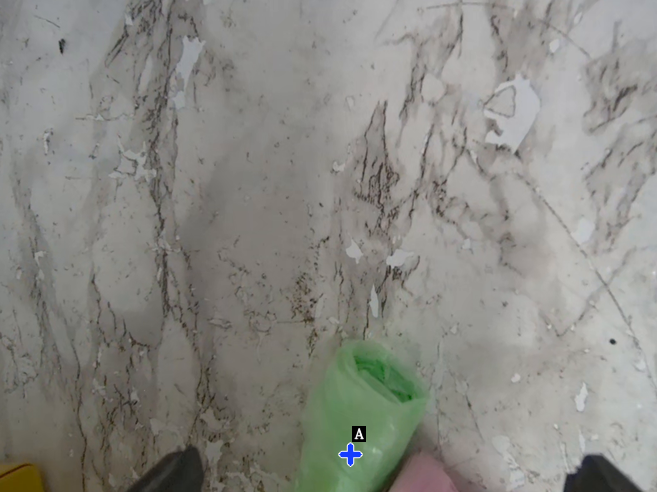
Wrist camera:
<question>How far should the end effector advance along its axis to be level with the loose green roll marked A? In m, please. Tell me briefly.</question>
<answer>Approximately 0.038 metres.</answer>
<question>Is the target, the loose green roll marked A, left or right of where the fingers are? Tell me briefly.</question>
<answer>Left for the loose green roll marked A.</answer>
